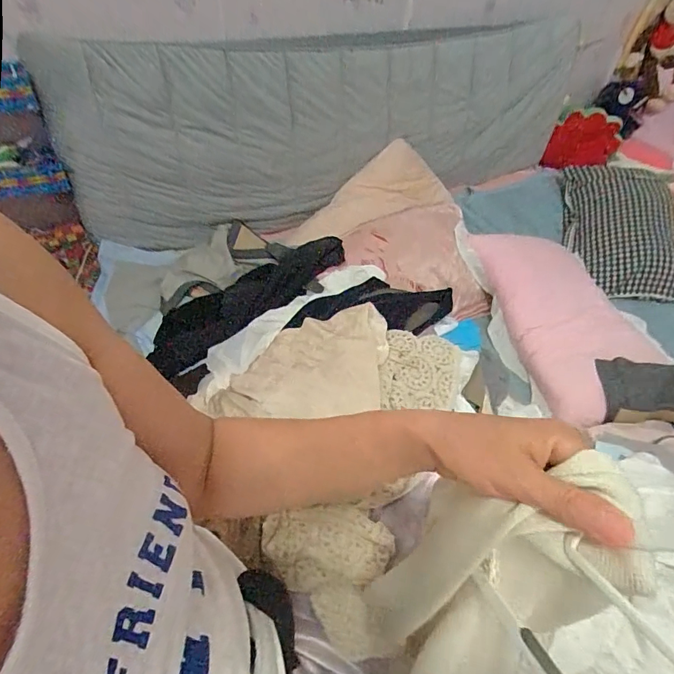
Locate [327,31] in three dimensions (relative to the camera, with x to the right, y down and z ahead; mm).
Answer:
(-31, -942, 1325)

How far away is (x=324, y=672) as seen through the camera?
0.68 meters

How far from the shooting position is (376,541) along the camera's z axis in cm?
66.8

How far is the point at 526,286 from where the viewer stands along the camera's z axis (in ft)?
4.00

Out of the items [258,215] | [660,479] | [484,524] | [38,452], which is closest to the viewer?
[38,452]

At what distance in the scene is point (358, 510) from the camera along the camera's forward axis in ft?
2.26

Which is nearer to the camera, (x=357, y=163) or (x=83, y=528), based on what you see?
(x=83, y=528)

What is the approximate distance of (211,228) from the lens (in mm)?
1360

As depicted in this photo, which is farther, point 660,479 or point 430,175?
point 430,175

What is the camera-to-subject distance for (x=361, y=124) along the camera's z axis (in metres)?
1.39

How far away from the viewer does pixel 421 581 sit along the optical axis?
35.6 centimetres

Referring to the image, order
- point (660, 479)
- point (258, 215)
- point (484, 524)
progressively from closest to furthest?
point (484, 524)
point (660, 479)
point (258, 215)

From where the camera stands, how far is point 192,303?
1.17 m

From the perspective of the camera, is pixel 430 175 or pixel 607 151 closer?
pixel 430 175

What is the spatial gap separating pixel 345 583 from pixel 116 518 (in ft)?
1.74

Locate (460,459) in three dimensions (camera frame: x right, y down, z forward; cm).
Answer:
(7.7, 7.7, 27.0)

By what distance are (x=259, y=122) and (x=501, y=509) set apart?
4.175 feet

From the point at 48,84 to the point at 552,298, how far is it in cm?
136.3

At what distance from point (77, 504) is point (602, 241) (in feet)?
5.81

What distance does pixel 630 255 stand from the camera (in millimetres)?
1482

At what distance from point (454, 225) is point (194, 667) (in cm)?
129.2

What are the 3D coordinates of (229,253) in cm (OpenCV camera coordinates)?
(-30.3, -23.6, 121.2)

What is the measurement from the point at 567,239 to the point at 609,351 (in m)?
0.68
